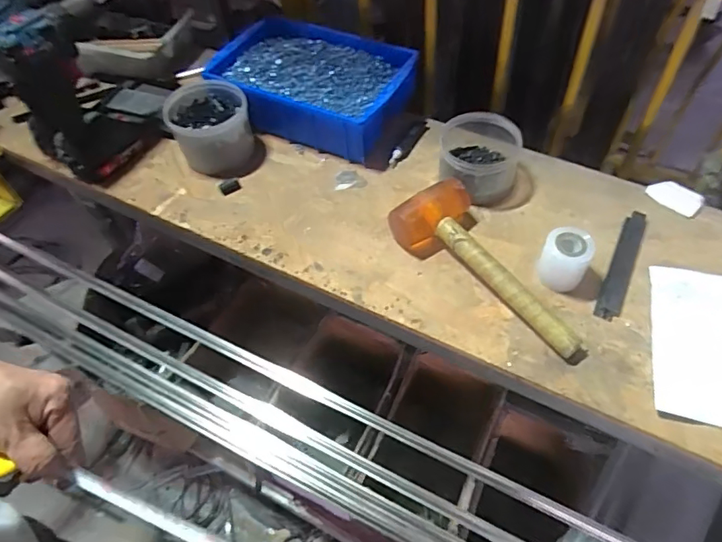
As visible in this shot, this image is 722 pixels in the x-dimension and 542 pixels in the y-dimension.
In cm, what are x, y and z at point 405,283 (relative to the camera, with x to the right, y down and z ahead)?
(6.0, 1.6, 67.6)

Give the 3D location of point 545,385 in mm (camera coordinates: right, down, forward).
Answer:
(211, 130, 577)

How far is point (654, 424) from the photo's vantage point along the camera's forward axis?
54.1 centimetres

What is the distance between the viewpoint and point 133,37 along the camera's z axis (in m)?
0.98

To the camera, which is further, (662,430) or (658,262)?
(658,262)

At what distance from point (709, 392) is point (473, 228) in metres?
0.35

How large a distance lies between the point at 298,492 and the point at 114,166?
812 mm

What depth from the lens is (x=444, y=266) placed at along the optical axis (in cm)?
68.5

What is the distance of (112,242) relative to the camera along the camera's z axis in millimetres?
1632

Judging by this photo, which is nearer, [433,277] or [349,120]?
[433,277]

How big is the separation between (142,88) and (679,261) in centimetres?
90.6

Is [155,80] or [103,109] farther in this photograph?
[155,80]

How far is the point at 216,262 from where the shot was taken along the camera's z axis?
1403mm

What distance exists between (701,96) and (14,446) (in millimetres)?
1767

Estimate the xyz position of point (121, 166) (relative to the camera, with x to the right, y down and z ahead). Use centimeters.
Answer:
(-37.4, -16.3, 84.2)

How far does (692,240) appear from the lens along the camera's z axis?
68.3 centimetres

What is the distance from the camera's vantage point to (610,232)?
0.69 meters

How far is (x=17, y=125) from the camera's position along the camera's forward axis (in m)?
0.96

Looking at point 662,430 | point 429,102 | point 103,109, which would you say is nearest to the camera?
point 662,430

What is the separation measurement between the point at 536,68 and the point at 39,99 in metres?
0.80

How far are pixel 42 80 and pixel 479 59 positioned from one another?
80.7 centimetres

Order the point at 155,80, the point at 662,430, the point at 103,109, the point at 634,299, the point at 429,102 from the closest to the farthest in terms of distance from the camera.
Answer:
the point at 662,430 < the point at 634,299 < the point at 103,109 < the point at 155,80 < the point at 429,102

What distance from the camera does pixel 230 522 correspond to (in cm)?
136.3
